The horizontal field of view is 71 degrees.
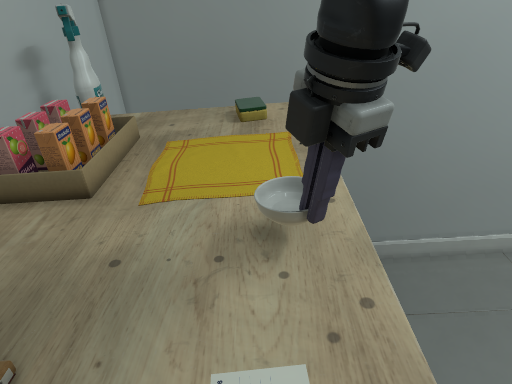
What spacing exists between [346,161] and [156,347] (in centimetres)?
128.7

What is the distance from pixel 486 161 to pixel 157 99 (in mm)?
1356

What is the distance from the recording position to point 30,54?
832 millimetres

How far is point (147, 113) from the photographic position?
959mm

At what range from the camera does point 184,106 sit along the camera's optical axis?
54.01 inches

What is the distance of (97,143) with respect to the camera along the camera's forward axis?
2.204ft

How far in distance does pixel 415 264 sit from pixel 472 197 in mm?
389

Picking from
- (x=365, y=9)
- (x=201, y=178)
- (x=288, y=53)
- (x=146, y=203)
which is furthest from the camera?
(x=288, y=53)

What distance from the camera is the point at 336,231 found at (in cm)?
43.9

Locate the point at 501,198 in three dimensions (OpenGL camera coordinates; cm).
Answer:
(107.8, -2.9, -156.8)

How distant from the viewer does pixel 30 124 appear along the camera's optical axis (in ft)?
2.023

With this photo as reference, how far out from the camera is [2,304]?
37.1 centimetres

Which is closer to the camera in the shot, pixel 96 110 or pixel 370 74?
pixel 370 74

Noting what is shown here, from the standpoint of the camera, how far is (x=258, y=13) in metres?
1.215

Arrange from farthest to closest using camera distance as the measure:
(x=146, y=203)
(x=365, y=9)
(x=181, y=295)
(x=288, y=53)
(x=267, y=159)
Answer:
(x=288, y=53) → (x=267, y=159) → (x=146, y=203) → (x=181, y=295) → (x=365, y=9)

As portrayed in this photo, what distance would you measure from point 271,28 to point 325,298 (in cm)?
111.5

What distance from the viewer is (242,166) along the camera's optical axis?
620 millimetres

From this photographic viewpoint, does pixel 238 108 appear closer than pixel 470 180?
Yes

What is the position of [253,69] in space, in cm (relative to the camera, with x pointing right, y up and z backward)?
(-0.9, 44.7, -130.4)

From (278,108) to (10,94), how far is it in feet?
1.963

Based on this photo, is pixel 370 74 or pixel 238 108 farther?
pixel 238 108

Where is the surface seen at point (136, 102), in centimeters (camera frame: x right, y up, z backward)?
(-45.7, 34.2, -136.5)

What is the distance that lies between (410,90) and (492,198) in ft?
2.153
